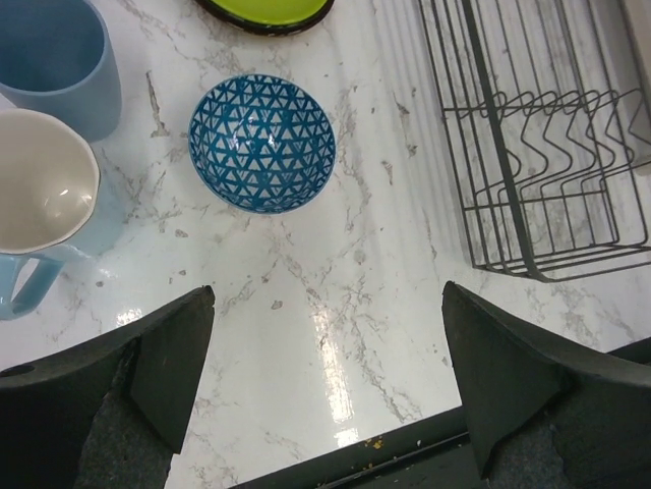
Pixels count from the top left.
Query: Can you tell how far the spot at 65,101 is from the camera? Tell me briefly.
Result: About 25 cm.
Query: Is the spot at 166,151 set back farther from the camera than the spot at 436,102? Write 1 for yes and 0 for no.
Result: 0
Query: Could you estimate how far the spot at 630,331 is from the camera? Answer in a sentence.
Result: Its depth is about 48 cm.
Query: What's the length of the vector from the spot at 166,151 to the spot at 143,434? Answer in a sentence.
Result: I'd say 30 cm.
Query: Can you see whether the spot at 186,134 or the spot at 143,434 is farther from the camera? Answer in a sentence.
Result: It's the spot at 186,134.
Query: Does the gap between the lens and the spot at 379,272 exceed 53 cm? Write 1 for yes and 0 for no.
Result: 0
